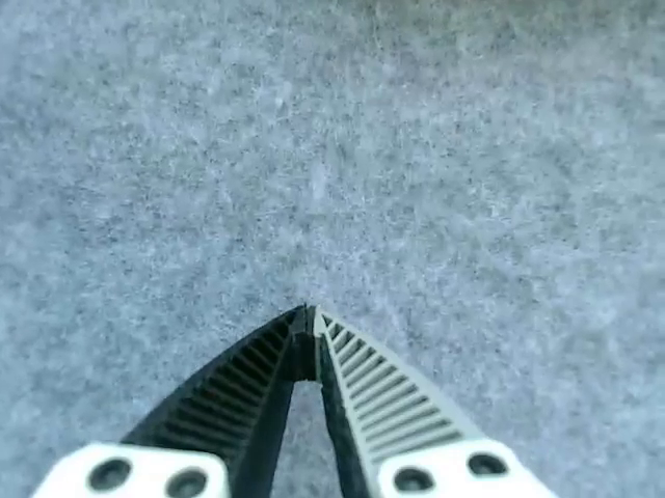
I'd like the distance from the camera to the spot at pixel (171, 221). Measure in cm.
The range from the camera to the spot at pixel (171, 221) is 13.3 cm.

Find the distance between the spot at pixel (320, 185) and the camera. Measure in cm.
Seen from the camera, the spot at pixel (320, 185) lies at a depth of 13.3 cm.

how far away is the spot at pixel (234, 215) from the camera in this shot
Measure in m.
The spot at pixel (234, 215) sits 0.133 m from the camera.

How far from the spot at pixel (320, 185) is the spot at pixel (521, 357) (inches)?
Measured point to point, the spot at pixel (521, 357) and the spot at pixel (320, 185) are 2.9 in apart.

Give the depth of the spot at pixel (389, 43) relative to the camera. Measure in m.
From where the picture was taken, the spot at pixel (389, 43) is about 0.134 m away.

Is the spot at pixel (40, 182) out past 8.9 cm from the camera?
Yes.

